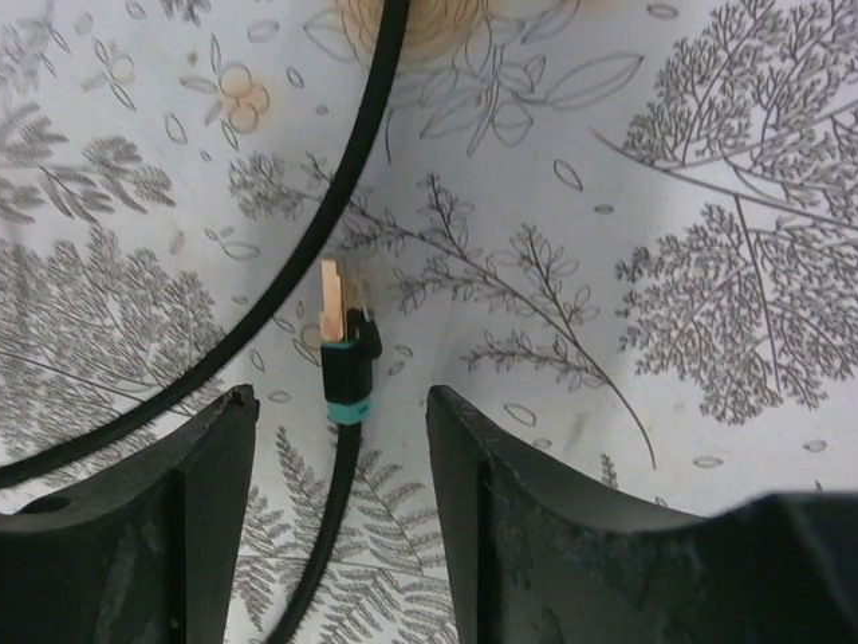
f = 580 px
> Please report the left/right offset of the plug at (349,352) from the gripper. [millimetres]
Right: 2 millimeters.
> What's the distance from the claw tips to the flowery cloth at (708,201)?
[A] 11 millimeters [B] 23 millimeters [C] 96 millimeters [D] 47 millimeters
[C] 96 millimeters
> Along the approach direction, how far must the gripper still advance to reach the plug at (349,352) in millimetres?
6 millimeters.
